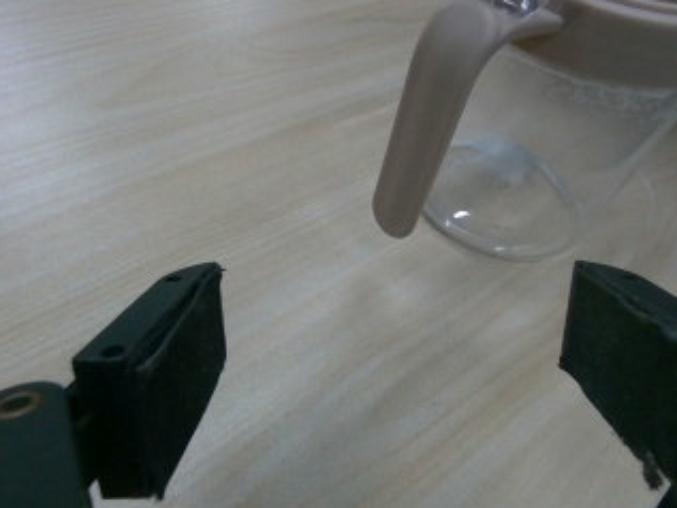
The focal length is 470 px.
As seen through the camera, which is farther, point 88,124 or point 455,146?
point 88,124

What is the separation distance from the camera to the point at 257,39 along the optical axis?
26.1 cm

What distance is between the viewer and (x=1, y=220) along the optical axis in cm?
16.4

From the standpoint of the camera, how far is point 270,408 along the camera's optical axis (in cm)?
13.3

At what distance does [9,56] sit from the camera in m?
0.23

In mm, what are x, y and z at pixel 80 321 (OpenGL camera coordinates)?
(-78, -20, -144)

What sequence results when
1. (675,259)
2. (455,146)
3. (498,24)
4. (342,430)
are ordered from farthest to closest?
(675,259) > (455,146) > (342,430) > (498,24)

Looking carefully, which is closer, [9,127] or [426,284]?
[426,284]

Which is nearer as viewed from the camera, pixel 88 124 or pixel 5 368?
pixel 5 368

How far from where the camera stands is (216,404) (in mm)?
132

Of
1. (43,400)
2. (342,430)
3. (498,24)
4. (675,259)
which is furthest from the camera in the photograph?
(675,259)

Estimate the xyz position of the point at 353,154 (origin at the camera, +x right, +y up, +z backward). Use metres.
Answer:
(0.007, 0.044, -0.207)

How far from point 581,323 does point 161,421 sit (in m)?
0.08

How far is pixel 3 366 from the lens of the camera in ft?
0.44

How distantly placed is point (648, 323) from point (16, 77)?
0.26m

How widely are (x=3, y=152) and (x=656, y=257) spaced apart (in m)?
0.27

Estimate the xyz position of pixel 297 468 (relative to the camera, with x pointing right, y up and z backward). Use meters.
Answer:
(-0.011, -0.057, -0.123)

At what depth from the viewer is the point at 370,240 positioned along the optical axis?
0.18m

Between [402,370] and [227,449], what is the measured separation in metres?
0.06

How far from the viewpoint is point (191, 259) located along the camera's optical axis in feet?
0.53

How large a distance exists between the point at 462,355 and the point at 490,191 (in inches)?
2.23

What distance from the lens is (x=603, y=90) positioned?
12.0 centimetres

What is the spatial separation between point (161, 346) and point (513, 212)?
0.423 feet
